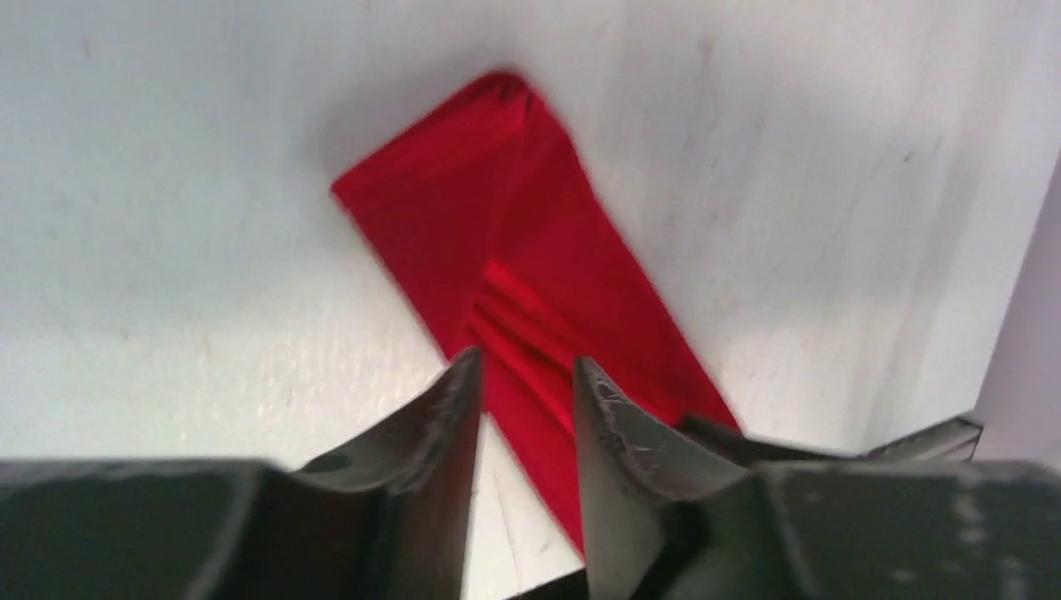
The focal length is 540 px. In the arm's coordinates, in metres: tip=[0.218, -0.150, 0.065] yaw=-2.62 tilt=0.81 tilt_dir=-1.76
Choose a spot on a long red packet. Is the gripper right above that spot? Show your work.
Long red packet: at (469, 200)
Where the gripper would land: (439, 313)
Gap right in the picture ≈ 0.013 m
Gap up in the picture ≈ 0.040 m
Picture right, in the arm's axes = (cos(yaw), sin(yaw)) = (cos(-2.62), sin(-2.62)) = (-0.867, -0.498)
Picture up, in the arm's axes = (-sin(yaw), cos(yaw)) = (0.498, -0.867)
Move = gap right × picture right + gap up × picture up = 0.013 × (-0.867, -0.498) + 0.040 × (0.498, -0.867) = (0.009, -0.041) m
New position = tip + move = (0.218, -0.150) + (0.009, -0.041) = (0.227, -0.191) m
Distance to move = √(0.009² + (-0.041)²) = 0.042 m
Lined up (within 0.02 m)? 0.042 ≥ 0.02, so no
